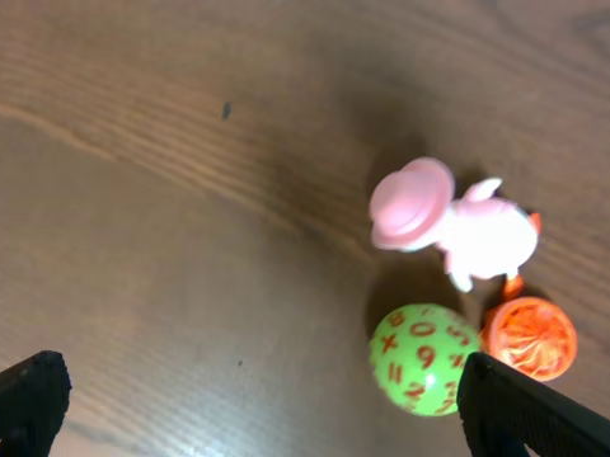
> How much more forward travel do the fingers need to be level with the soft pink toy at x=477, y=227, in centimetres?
17 centimetres.
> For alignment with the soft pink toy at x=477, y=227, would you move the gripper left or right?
Right.
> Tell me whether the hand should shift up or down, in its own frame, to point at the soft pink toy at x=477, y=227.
Down.
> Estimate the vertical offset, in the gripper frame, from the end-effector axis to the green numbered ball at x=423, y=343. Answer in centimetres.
9 centimetres down.
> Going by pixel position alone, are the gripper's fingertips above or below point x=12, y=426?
Above.
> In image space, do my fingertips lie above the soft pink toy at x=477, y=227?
No.
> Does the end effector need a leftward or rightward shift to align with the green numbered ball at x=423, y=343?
Right.
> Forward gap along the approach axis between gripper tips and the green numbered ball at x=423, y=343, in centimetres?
11 centimetres.
